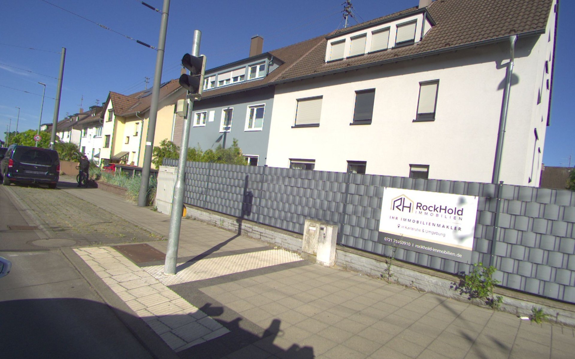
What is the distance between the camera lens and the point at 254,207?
7761mm

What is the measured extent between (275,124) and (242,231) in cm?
903

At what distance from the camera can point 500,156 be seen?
891cm

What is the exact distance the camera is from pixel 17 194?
1154 cm

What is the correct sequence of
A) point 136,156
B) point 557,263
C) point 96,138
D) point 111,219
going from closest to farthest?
point 557,263
point 111,219
point 136,156
point 96,138

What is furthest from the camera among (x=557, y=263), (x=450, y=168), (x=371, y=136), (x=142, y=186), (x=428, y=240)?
(x=371, y=136)

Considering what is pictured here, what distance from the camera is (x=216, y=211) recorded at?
8836mm

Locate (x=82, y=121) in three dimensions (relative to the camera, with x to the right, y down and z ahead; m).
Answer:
(-29.14, -8.92, 41.76)

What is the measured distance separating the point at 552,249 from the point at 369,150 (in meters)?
8.29

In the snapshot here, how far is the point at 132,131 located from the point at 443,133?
94.7 feet

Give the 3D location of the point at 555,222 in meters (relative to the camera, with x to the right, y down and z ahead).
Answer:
(3.57, 0.45, 3.95)

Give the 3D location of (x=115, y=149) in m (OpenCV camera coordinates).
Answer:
(-18.20, -3.84, 31.03)

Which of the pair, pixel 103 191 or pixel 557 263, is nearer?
pixel 557 263

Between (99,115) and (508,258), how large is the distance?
47.6m

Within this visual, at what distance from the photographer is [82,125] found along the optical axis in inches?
1716

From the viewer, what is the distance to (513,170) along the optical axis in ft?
28.9

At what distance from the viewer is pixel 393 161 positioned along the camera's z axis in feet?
36.9

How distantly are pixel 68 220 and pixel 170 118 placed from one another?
2394cm

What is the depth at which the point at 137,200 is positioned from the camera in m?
12.1

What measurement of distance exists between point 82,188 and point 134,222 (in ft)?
35.7

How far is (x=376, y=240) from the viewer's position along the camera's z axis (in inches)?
215

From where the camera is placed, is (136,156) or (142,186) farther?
(136,156)

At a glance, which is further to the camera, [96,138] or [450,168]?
[96,138]
